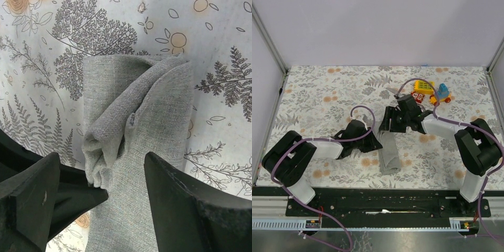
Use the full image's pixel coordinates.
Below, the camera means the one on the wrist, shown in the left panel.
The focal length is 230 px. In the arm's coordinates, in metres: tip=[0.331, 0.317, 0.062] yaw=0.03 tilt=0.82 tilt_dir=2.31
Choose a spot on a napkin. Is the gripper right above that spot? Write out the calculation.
Napkin: pixel (140, 105)
Where the gripper would land: (114, 149)
Gap right in the picture ≈ 0.017 m
Gap up in the picture ≈ 0.033 m
Picture right, in the arm's axes = (cos(yaw), sin(yaw)) = (cos(0.03), sin(0.03)) = (1.000, 0.030)
Picture up, in the arm's axes = (-sin(yaw), cos(yaw)) = (-0.030, 1.000)
Move = gap right · picture right + gap up · picture up = 0.017 · (1.000, 0.030) + 0.033 · (-0.030, 1.000) = (0.016, 0.034) m
New position = tip + move = (0.331, 0.317) + (0.016, 0.034) = (0.347, 0.351) m
Distance to move = √(0.016² + 0.034²) = 0.038 m
Lined up (within 0.02 m)? 0.038 ≥ 0.02, so no
